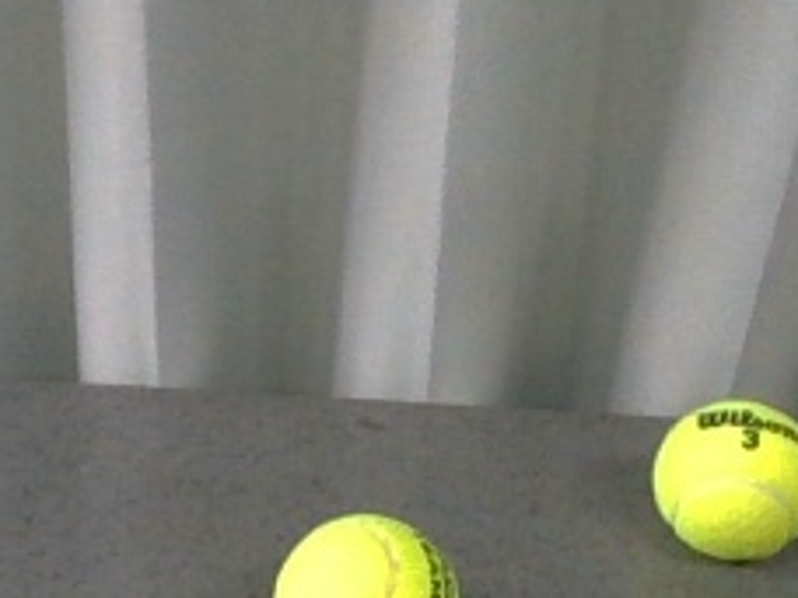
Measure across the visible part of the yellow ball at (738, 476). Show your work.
Physical size ≈ 6.8 cm
Endpoints: (738, 400), (738, 561)
Size in pixels = 561 - 400 = 161 px
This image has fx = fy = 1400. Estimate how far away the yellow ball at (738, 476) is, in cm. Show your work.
Depth = focal length * physical size / size in pixels = 1400 * 6.8 / 161 = 59.1 cm
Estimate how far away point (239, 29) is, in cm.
62.9
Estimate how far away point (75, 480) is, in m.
0.633
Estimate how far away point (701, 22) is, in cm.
61.8
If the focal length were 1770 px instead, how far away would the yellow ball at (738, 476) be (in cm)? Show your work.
Depth = focal length * physical size / size in pixels = 1770 * 6.8 / 161 = 74.8 cm
